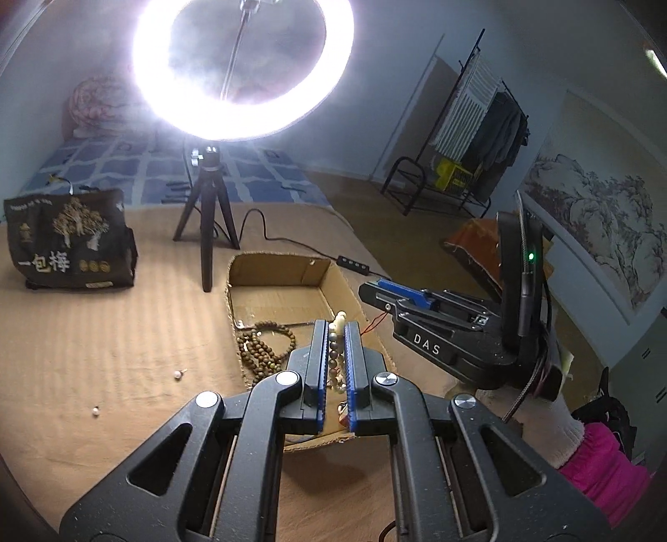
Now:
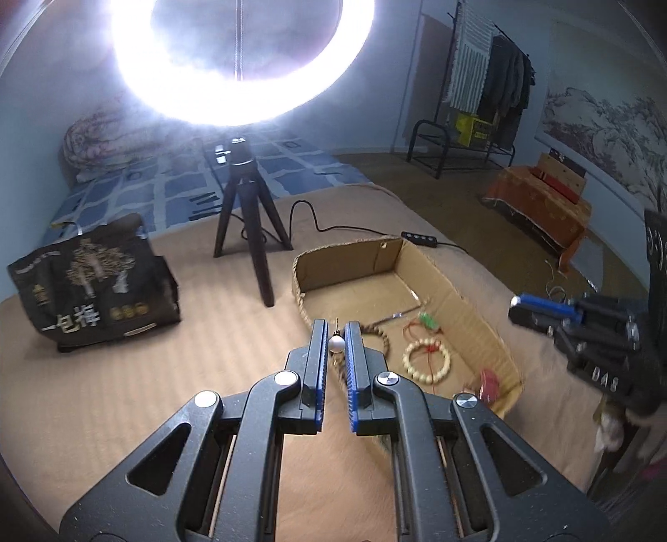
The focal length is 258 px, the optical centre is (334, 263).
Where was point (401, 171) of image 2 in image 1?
[372, 200]
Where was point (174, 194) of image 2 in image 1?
[154, 174]
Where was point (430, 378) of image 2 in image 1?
hidden
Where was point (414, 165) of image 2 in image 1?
[387, 198]
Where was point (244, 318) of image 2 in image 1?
[184, 296]
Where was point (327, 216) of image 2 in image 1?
[276, 228]
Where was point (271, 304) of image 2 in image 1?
[208, 290]
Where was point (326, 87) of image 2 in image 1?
[289, 121]
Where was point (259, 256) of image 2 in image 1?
[207, 248]
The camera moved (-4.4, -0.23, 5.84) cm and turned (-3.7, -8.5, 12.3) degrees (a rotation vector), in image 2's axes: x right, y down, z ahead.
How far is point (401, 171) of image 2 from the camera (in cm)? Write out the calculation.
Same point in image 1: (372, 200)
Lens distortion: too large to triangulate
Estimated depth ≈ 168.9 cm
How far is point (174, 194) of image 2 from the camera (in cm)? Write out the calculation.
Same point in image 1: (154, 174)
Lens distortion: too large to triangulate
Estimated depth ≈ 53.4 cm
